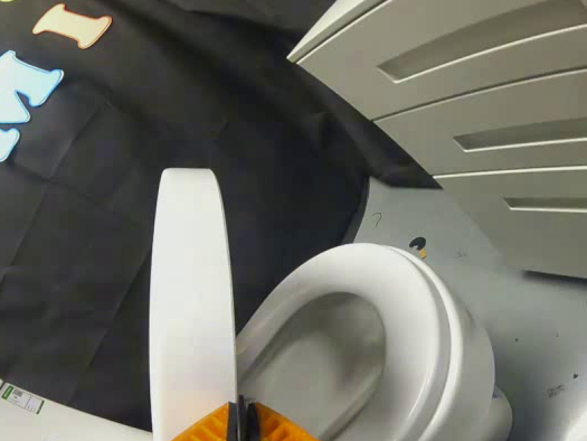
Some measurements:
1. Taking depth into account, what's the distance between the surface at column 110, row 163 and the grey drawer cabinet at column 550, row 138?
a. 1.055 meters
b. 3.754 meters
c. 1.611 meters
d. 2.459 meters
a
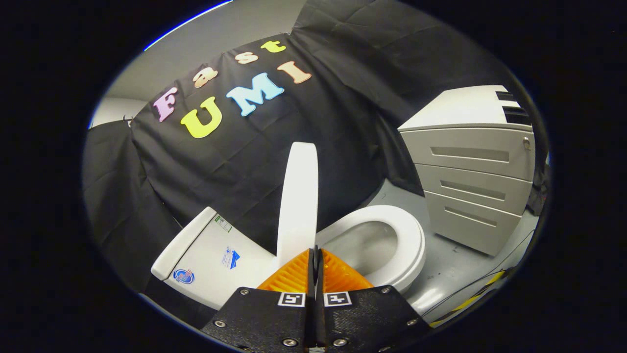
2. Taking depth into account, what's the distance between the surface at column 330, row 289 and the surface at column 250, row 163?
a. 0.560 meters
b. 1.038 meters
b
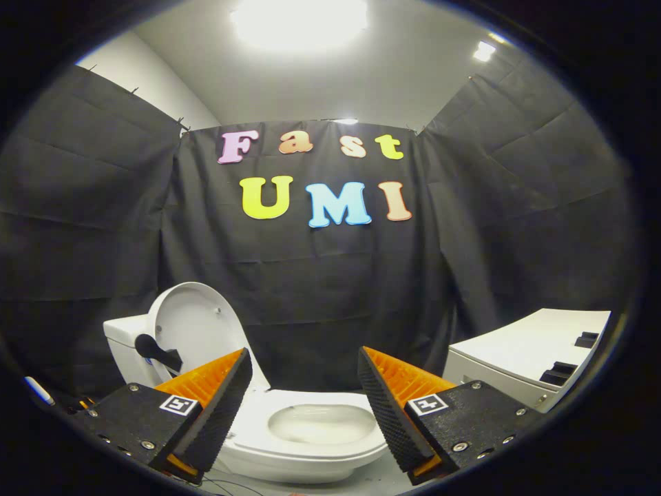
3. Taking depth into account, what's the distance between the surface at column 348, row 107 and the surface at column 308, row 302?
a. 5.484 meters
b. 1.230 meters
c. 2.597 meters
c
